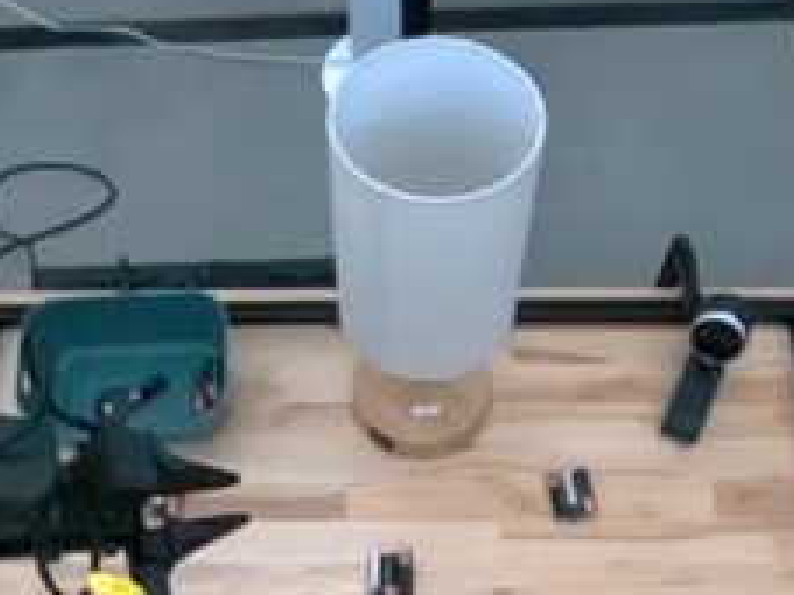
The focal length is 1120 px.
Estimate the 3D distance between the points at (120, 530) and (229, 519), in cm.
8.6
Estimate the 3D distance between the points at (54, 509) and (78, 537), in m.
0.027
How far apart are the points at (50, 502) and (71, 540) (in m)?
0.031
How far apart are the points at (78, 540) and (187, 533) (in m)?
0.075
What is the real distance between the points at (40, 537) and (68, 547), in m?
0.023
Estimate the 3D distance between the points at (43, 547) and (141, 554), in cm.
6.7
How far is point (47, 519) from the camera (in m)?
0.755
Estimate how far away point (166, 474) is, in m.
0.823
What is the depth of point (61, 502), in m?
0.760
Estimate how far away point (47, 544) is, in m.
0.763
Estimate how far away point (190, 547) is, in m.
0.822
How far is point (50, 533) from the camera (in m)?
0.759
